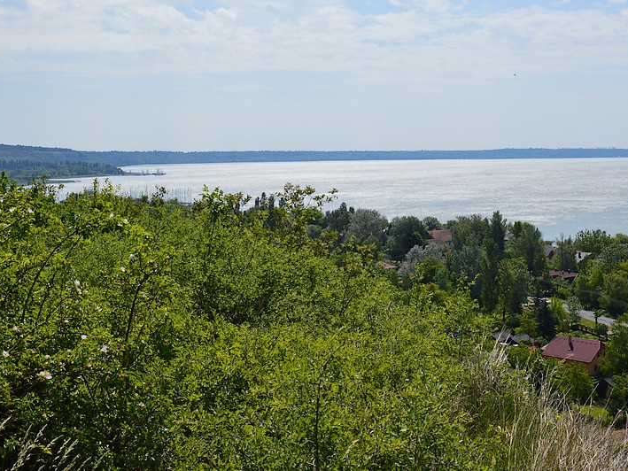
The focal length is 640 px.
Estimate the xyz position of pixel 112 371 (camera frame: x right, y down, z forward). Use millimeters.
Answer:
(-1284, 869, 4107)

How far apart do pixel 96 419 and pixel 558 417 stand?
413cm

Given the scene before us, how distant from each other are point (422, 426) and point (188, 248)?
17.2 feet

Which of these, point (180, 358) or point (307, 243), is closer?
point (180, 358)

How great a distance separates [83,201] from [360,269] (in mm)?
5759

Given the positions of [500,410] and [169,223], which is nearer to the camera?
[500,410]

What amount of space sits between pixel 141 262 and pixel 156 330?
2.06 ft

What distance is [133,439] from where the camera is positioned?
425cm

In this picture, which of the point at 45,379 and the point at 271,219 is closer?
the point at 45,379

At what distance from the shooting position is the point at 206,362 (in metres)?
4.78

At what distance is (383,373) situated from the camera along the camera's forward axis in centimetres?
521

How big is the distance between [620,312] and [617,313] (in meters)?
0.38

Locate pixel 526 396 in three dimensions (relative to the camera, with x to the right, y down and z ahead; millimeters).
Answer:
(2253, 1704, 6705)

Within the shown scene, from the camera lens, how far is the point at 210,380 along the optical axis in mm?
4625

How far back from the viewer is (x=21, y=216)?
5053 mm

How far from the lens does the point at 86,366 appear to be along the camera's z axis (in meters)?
3.99

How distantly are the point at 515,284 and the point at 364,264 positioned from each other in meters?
50.6

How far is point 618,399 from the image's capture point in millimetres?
35838

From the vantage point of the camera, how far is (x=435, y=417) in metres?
3.98

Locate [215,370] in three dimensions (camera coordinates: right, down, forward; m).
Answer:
(-0.73, 1.00, 4.73)

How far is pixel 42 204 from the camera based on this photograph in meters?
8.13

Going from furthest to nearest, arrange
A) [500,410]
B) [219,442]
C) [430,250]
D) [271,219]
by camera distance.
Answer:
1. [430,250]
2. [271,219]
3. [500,410]
4. [219,442]

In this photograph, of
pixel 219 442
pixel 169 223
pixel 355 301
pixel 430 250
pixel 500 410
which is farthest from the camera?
pixel 430 250
